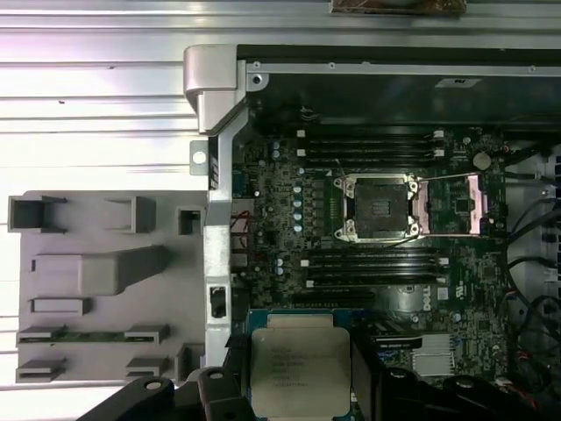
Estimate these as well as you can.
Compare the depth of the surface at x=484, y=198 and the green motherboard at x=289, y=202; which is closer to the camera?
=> The surface at x=484, y=198.
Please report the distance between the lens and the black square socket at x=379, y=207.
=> Approximately 37.8 cm.
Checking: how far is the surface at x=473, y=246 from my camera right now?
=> Approximately 38.3 cm.
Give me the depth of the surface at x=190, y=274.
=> Approximately 38.3 cm.
